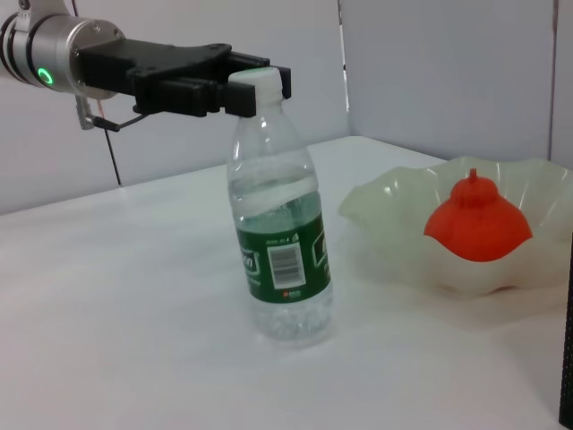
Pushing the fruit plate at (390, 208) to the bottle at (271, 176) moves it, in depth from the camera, closer
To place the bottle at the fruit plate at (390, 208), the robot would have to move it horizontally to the right in the image.
